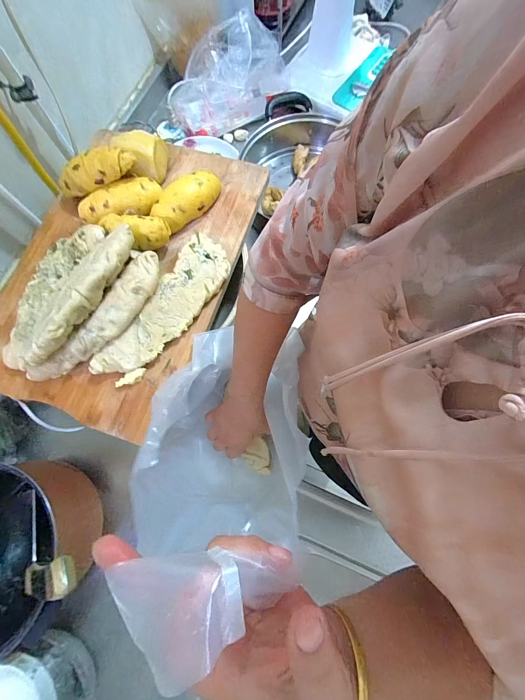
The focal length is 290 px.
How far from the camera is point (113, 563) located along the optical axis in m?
0.15

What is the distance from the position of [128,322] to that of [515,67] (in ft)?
1.26

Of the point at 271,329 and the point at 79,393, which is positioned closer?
the point at 271,329

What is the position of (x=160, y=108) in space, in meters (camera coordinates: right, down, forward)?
(-0.263, -0.622, 0.742)

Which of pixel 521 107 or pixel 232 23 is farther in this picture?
pixel 232 23

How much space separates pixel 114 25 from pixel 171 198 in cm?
56.5

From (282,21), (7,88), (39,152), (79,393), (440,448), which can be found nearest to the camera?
(440,448)

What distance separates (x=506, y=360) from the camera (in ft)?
0.45

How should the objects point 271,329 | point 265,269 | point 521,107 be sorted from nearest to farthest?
1. point 521,107
2. point 265,269
3. point 271,329

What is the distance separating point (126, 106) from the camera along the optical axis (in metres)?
0.69

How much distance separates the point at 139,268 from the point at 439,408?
36.4 centimetres

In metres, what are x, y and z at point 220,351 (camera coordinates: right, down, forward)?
(-0.058, 0.002, 0.406)

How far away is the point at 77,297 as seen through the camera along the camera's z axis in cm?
33.5

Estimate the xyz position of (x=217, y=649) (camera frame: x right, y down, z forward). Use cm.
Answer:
(-2.0, 13.3, 12.8)

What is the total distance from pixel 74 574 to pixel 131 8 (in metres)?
1.03

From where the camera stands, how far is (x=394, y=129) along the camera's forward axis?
15.5 cm

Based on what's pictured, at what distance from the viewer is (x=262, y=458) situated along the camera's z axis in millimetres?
466

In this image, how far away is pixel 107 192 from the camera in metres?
0.42

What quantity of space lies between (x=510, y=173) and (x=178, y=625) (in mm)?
241

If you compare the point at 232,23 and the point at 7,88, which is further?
the point at 232,23

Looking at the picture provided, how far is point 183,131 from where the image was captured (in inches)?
26.03

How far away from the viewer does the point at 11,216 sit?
1.704 ft

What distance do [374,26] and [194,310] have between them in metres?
0.95
